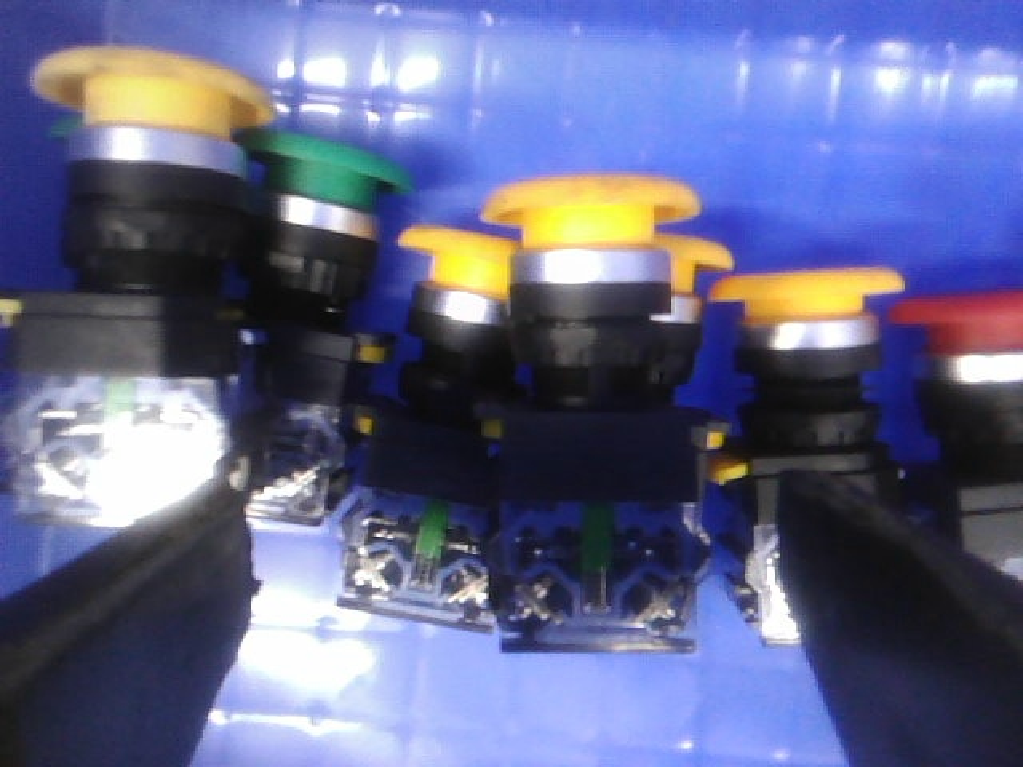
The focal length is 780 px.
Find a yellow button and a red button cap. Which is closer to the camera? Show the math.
Yellow button: at (589, 200), depth ≈ 13.0 cm
Red button cap: at (967, 312), depth ≈ 15.8 cm
Comparison: 13.0 < 15.8
Closer: yellow button
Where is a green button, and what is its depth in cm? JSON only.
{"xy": [328, 168], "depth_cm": 15.7}
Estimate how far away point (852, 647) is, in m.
0.090
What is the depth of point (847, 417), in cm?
15.9
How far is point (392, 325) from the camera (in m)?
0.186
